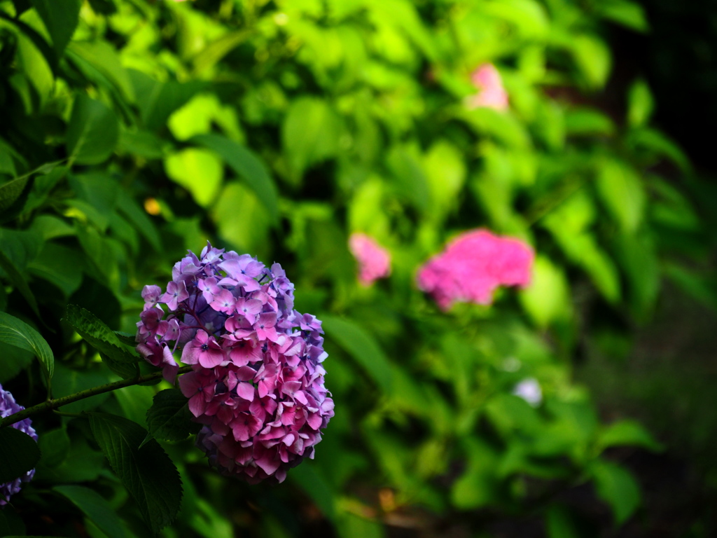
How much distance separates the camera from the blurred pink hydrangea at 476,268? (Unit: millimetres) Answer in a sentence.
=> From the lens, the blurred pink hydrangea at 476,268 is about 1457 millimetres away.
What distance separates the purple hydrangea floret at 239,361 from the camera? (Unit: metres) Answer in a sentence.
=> The distance from the camera to the purple hydrangea floret at 239,361 is 0.65 metres.
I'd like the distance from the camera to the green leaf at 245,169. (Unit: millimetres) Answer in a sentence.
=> The camera is separated from the green leaf at 245,169 by 939 millimetres.
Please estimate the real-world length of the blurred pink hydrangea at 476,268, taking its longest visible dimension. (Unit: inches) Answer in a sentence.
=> Taking its longest dimension, the blurred pink hydrangea at 476,268 measures about 6 inches.
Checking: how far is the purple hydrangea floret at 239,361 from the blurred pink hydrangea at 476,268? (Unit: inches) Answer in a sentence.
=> Between the purple hydrangea floret at 239,361 and the blurred pink hydrangea at 476,268, the distance is 33 inches.
